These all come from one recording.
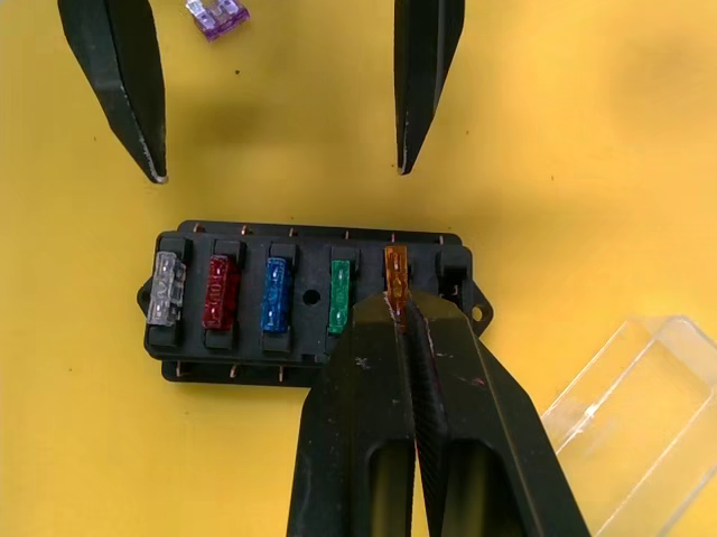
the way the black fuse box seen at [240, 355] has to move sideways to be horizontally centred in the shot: right.
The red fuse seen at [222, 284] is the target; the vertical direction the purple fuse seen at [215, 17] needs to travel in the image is down.
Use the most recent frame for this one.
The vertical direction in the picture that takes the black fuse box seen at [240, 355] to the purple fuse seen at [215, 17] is up.
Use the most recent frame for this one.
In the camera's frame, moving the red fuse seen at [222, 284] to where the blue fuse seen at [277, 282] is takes 0.5 inches right, 0.0 inches up and 0.1 inches forward.
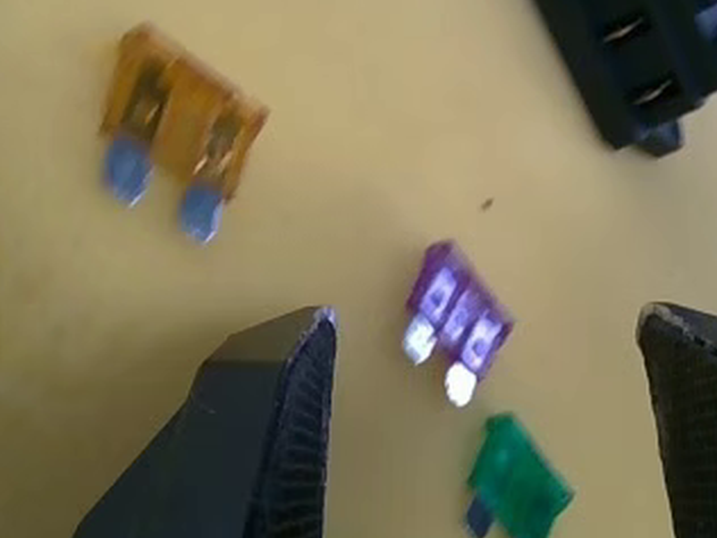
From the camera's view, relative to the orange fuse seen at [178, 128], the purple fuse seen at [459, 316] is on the right.
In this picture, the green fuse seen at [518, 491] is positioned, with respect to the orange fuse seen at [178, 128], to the right.
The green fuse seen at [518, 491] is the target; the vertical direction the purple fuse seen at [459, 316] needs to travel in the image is down.
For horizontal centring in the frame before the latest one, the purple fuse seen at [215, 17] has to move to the right.
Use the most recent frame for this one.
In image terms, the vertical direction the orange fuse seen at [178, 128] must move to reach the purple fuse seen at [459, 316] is down.
